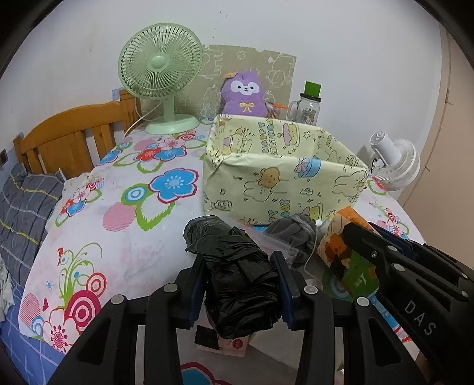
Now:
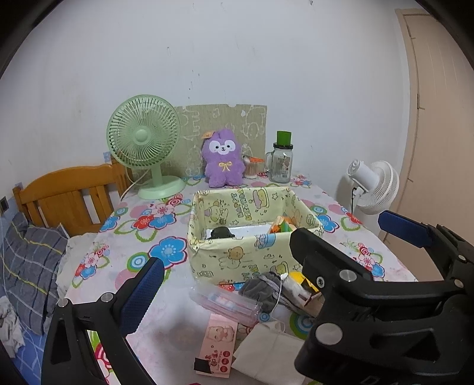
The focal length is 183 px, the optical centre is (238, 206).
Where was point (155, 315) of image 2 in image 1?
[146, 260]
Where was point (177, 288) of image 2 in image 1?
[181, 225]
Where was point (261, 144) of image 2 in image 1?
[286, 93]
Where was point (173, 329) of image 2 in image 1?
[169, 280]
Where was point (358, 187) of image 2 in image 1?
[378, 159]
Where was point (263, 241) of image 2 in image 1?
[306, 167]
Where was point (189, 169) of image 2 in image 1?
[205, 110]
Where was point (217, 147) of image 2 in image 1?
[239, 87]
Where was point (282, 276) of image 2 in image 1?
[317, 222]
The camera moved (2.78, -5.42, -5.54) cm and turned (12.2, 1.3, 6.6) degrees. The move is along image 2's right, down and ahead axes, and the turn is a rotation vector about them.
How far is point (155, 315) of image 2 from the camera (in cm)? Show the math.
Same point in image 1: (146, 260)
Lens distortion: too large to triangulate
Depth by eye: about 21.2 cm
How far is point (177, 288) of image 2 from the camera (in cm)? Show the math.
Same point in image 1: (181, 225)
Lens distortion: too large to triangulate
Depth by eye: about 26.3 cm
